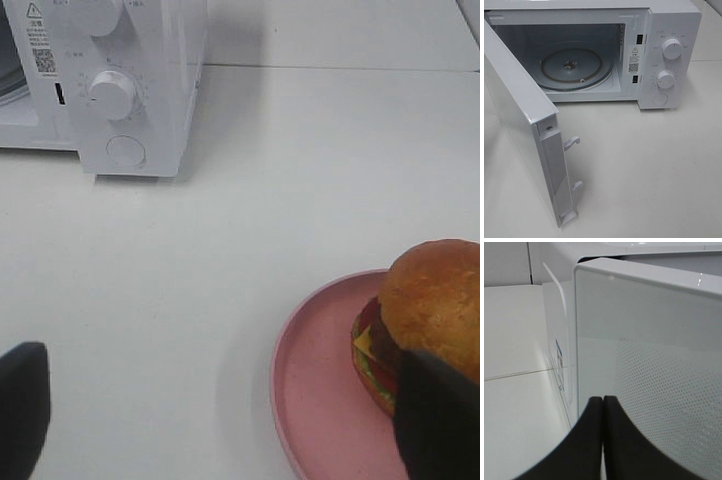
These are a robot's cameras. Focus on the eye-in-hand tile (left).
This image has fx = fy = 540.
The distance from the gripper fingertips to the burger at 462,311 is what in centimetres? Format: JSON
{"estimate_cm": 18.2}
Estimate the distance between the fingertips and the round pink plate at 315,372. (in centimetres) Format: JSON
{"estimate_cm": 26.0}
